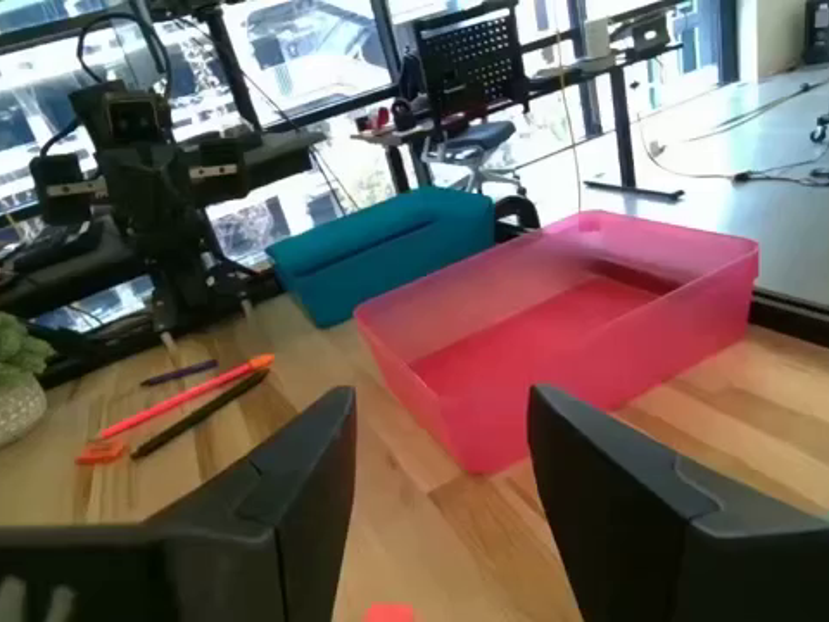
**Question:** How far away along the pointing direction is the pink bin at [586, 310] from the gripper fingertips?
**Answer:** 38.1 cm.

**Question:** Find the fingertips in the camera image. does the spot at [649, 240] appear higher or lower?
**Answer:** Higher.

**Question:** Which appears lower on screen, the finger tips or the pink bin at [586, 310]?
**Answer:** The finger tips.

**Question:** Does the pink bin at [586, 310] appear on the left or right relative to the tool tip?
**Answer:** Right.

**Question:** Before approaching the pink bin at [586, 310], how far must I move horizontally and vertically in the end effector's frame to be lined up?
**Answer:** Right 16.0 cm, down 12.1 cm.

